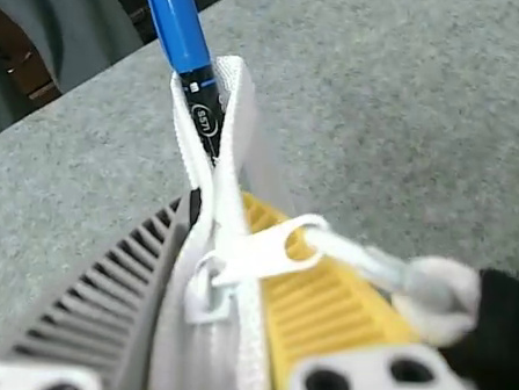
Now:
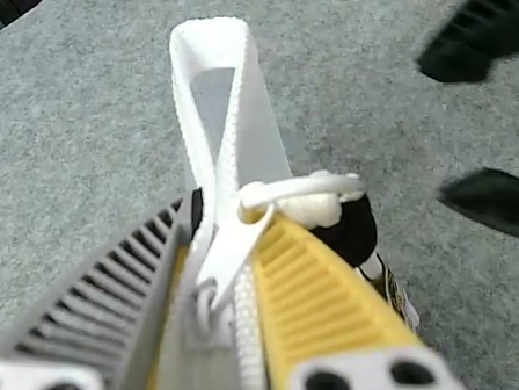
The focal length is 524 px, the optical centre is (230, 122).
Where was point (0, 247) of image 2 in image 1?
hidden
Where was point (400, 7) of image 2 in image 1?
out of view
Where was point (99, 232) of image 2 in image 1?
hidden
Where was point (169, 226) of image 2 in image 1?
on the gripper
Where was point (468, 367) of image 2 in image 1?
out of view
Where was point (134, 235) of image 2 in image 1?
on the gripper
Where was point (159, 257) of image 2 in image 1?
on the gripper
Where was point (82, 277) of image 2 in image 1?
on the gripper
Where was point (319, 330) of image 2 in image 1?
on the gripper
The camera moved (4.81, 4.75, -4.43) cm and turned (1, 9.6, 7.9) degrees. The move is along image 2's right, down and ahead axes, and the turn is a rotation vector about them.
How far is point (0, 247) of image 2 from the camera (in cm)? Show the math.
In image 1: hidden, so can't triangulate
Estimated depth ≈ 37.1 cm
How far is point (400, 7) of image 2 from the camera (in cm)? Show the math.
In image 1: out of view, so can't triangulate
Estimated depth ≈ 40.9 cm
